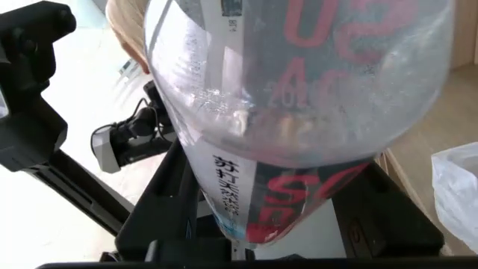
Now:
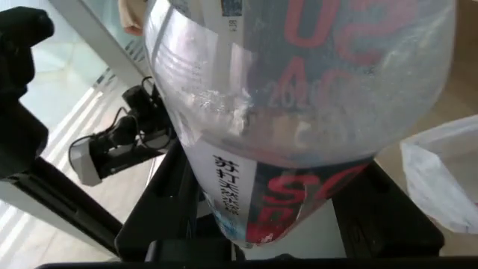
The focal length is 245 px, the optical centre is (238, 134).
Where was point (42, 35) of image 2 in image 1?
[64, 30]
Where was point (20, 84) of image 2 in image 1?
[41, 81]
